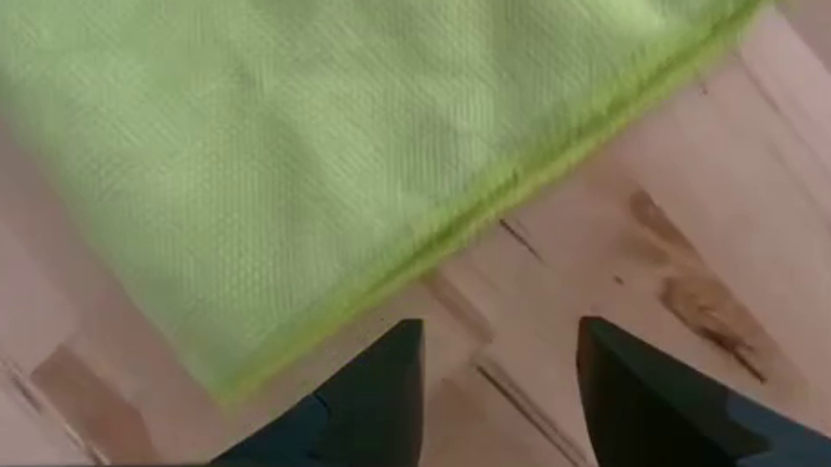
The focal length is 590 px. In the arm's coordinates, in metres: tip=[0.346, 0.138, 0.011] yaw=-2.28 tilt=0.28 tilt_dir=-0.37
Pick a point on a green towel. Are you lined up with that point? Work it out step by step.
Green towel: at (290, 87)
Spot straight below the gripper: (508, 320)
Error right in the picture ≈ -0.047 m
Error up in the picture ≈ 0.050 m
Picture right, in the arm's axes = (cos(yaw), sin(yaw)) = (cos(-2.28), sin(-2.28)) = (-0.651, -0.759)
Picture up, in the arm's axes = (-sin(yaw), cos(yaw)) = (0.759, -0.651)
Move = error right · picture right + error up · picture up = -0.047 · (-0.651, -0.759) + 0.050 · (0.759, -0.651) = (0.069, 0.003) m
New position = tip + move = (0.346, 0.138) + (0.069, 0.003) = (0.415, 0.141) m
Length of the move = √(0.069² + 0.003²) = 0.069 m
Lined up (within 0.02 m)? 0.069 ≥ 0.02, so no
